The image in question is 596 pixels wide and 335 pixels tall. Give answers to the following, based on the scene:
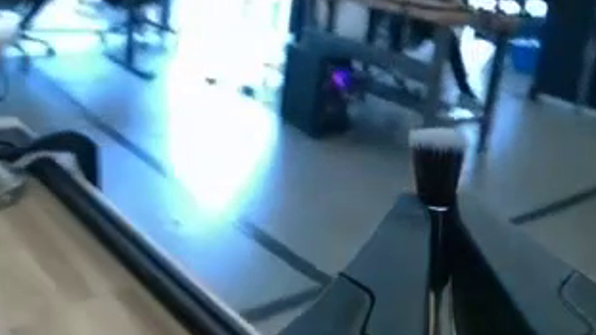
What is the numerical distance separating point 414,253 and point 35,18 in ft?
15.973

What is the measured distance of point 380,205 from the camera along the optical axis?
285.6cm

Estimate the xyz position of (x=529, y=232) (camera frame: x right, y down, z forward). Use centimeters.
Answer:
(103.7, 29.4, 270.1)

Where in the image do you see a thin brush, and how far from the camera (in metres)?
[435,190], 0.102 metres

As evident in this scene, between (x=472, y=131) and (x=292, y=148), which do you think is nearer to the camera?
(x=292, y=148)

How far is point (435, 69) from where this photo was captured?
11.178 feet

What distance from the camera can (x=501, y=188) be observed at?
3.186 m

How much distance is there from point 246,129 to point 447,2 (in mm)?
1385

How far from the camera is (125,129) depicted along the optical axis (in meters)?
3.546

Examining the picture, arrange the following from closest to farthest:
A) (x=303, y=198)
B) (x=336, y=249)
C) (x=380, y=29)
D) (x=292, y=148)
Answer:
1. (x=336, y=249)
2. (x=303, y=198)
3. (x=292, y=148)
4. (x=380, y=29)

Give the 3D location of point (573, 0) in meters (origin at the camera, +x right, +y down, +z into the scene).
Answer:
(2.202, -1.329, 4.648)

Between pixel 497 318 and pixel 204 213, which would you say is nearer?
pixel 497 318

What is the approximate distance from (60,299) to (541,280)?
0.478 m

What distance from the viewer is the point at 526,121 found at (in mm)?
4511

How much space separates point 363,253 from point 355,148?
3531mm

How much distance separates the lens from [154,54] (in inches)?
207.90

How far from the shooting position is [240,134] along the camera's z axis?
362.6 cm

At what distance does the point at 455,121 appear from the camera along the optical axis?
361.8 centimetres
